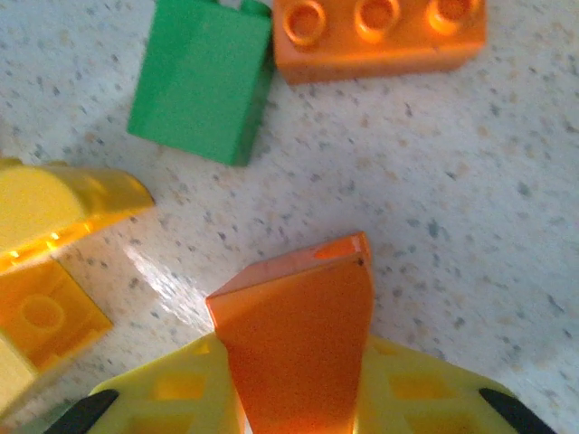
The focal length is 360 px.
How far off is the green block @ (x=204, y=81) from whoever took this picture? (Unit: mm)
91 mm

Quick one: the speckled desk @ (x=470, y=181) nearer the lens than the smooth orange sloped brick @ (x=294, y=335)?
no

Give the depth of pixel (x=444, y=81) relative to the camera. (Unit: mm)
97 mm

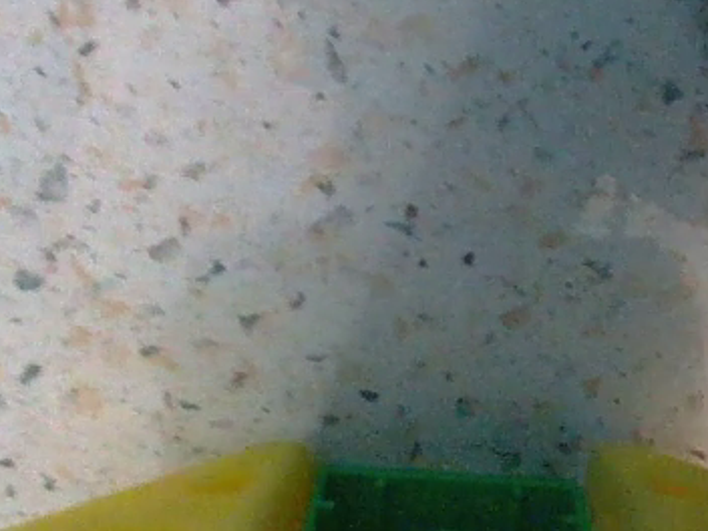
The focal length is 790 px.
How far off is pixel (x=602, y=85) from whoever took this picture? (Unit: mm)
81 mm

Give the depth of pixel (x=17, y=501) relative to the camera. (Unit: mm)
101 mm

